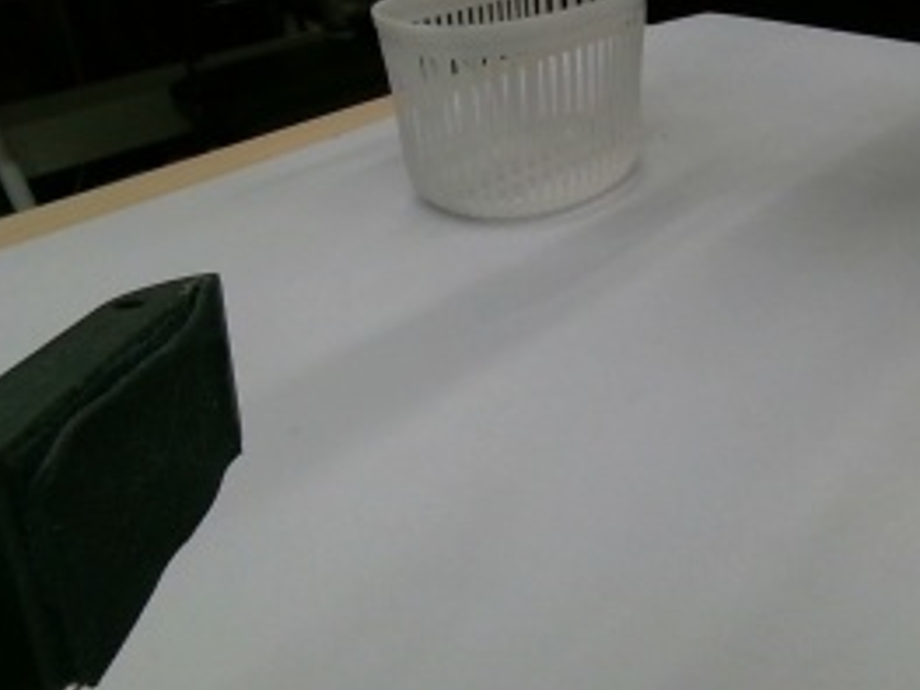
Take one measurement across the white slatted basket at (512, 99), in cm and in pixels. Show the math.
Actual span: about 11.9 cm
Edge pixels: (383, 50), (641, 50)
Span in pixels = 641 - 383 = 258 px
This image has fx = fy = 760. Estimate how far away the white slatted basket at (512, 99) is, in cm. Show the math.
Depth = focal length * actual span / span in pixels = 760 * 11.9 / 258 = 35.1 cm
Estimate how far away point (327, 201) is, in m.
0.400
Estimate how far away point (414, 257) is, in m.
0.345
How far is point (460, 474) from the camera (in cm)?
23.2
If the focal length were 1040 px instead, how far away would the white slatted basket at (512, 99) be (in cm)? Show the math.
Depth = focal length * actual span / span in pixels = 1040 * 11.9 / 258 = 48.0 cm
